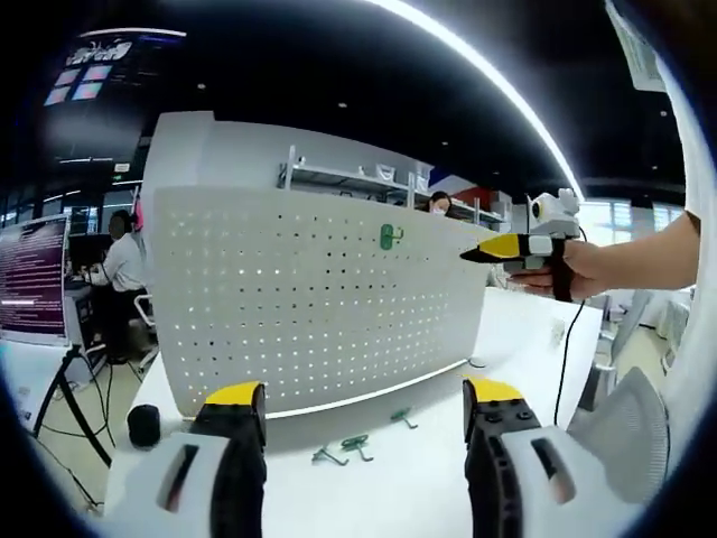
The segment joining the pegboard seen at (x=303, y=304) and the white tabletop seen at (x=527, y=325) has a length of 102.7 centimetres.
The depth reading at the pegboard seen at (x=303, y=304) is 34.5 centimetres.
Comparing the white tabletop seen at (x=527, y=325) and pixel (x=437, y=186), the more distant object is pixel (x=437, y=186).
